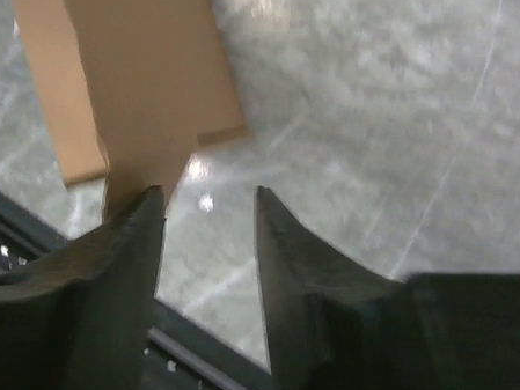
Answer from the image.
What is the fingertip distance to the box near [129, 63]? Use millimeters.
50
